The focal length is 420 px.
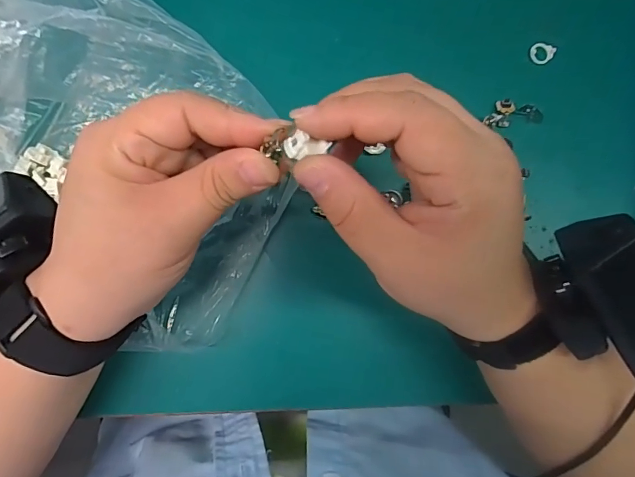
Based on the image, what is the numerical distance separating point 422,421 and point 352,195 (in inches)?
9.30

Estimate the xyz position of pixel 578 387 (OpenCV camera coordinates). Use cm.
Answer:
(13.4, 7.7, 21.7)

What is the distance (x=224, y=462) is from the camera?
237 mm

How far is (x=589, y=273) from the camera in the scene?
16.0 cm

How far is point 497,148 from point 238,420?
0.24 meters

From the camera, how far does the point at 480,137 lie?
14.7cm

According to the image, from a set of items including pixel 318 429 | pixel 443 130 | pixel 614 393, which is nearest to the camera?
pixel 443 130

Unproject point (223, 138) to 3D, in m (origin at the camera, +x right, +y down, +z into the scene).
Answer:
(-0.038, -0.040, 0.167)

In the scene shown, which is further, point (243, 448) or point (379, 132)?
point (243, 448)

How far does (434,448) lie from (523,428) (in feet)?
0.22

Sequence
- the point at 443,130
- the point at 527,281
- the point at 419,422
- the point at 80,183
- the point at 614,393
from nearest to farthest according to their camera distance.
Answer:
the point at 443,130, the point at 80,183, the point at 527,281, the point at 614,393, the point at 419,422

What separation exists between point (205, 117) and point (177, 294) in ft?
0.46

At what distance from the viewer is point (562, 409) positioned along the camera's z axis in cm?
22.4

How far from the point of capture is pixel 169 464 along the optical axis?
0.24m

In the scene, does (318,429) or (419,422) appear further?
(419,422)

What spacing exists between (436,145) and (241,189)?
0.08 metres

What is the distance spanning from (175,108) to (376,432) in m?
0.25

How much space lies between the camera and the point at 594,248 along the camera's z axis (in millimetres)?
167

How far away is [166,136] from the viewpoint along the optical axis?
0.536 feet

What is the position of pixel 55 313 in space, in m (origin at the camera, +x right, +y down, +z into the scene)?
(-0.110, 0.031, 0.175)

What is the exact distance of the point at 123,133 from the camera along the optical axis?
15.8 centimetres

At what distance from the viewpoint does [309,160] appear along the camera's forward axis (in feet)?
0.50

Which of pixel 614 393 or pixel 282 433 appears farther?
pixel 282 433
